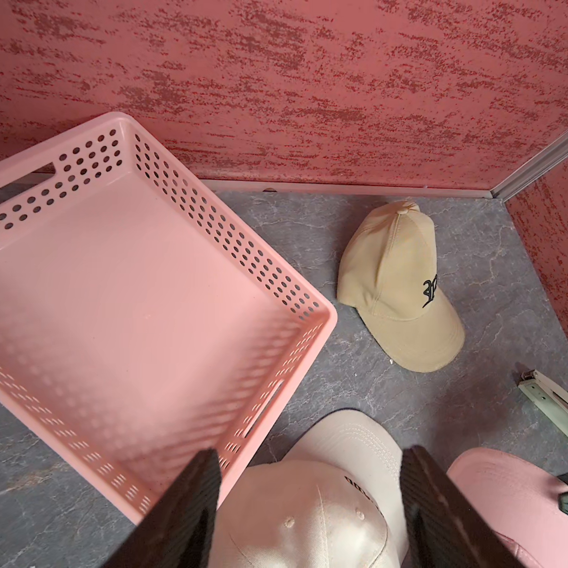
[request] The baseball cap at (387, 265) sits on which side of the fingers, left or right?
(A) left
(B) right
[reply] (B)
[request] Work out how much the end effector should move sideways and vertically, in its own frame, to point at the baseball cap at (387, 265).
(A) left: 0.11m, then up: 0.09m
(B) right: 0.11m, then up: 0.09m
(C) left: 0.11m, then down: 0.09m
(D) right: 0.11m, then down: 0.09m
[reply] (D)
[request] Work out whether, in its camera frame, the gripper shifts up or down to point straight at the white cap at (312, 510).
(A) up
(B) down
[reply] (B)
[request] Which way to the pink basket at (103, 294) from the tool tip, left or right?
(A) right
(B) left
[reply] (B)
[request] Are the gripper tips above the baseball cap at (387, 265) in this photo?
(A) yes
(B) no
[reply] (B)
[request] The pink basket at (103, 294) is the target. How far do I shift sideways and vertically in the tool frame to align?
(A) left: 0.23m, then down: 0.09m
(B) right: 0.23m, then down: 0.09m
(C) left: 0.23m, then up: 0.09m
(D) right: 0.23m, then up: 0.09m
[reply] (A)
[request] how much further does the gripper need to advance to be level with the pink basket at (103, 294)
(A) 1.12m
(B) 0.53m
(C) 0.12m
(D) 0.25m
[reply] (D)
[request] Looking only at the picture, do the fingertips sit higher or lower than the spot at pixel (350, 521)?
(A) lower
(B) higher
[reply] (B)
